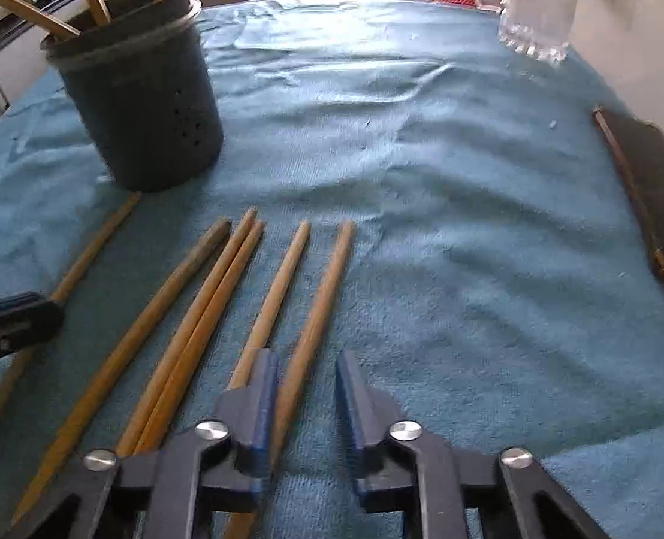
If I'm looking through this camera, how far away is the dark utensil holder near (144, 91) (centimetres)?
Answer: 13.6
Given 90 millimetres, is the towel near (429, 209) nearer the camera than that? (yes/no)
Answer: No
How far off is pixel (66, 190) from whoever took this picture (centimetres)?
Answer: 19.3
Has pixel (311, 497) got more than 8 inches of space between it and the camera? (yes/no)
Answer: No
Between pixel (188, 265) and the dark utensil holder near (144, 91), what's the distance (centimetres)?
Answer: 8.3
